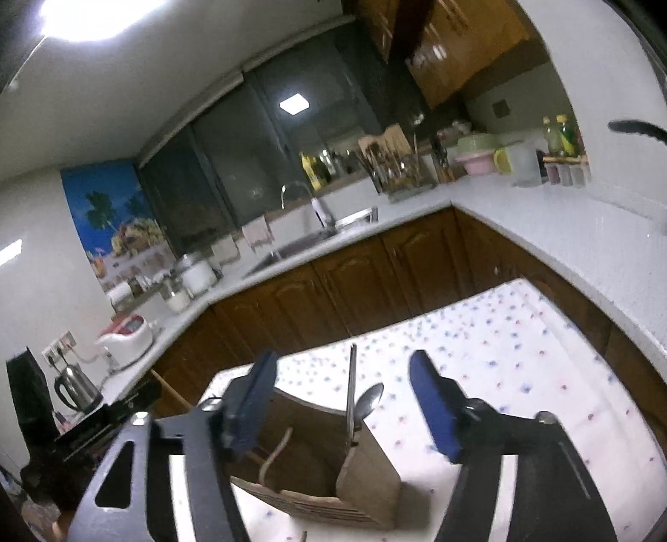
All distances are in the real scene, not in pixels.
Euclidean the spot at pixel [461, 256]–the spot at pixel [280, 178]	136 cm
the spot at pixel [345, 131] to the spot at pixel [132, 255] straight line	188 cm
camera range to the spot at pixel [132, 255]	165 cm
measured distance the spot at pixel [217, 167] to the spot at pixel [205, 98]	64 cm
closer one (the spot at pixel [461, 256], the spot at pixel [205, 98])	The spot at pixel [461, 256]
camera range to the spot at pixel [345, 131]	165 cm
